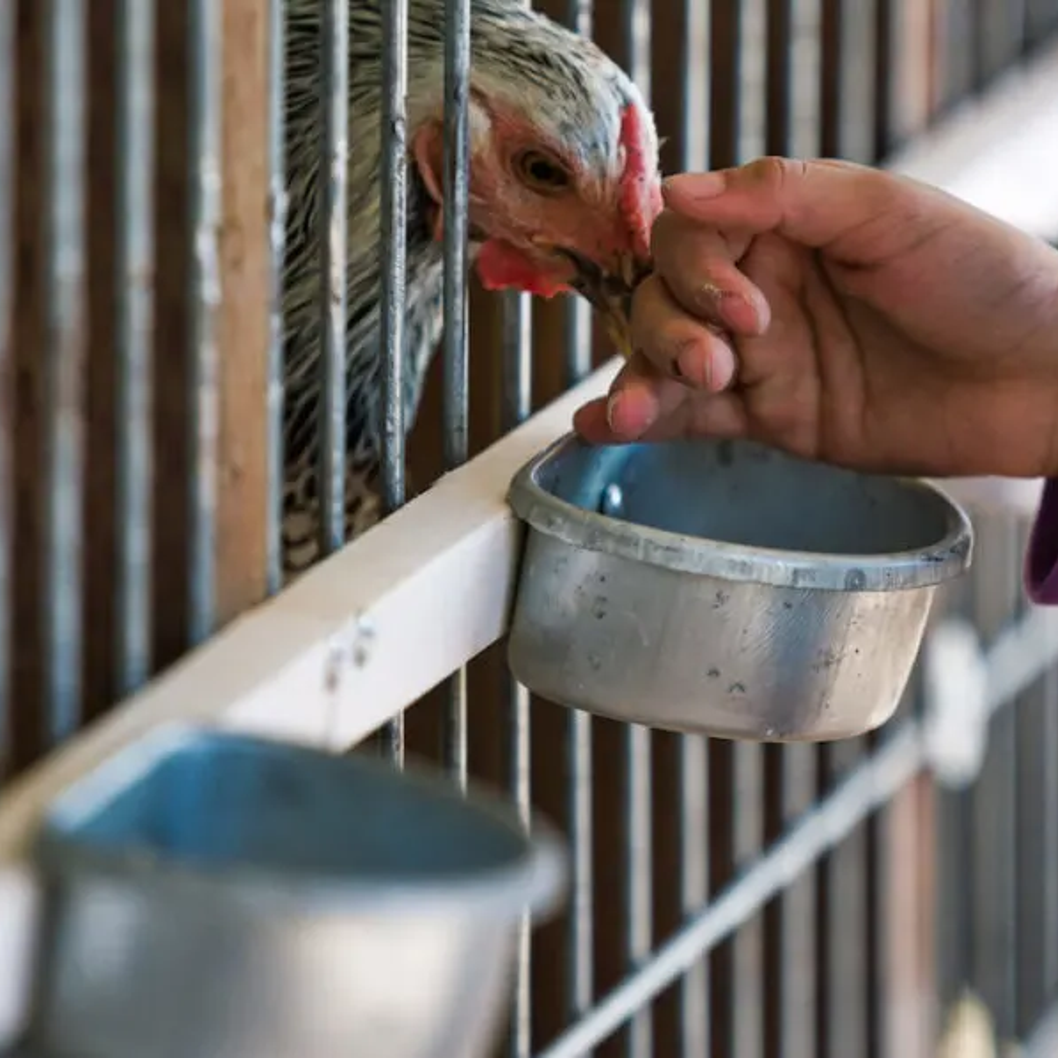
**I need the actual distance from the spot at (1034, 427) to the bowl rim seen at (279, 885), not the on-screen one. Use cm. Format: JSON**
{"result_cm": 37.1}

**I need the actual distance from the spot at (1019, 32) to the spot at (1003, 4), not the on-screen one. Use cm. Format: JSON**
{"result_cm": 1.4}

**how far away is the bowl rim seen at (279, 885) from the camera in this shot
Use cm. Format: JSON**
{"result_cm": 67.7}

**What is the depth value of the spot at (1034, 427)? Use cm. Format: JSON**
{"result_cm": 99.9}

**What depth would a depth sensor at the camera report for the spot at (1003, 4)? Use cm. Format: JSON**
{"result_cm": 139.1}

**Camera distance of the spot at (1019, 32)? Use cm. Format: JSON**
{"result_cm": 139.9}

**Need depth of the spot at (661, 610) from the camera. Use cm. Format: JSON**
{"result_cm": 87.3}

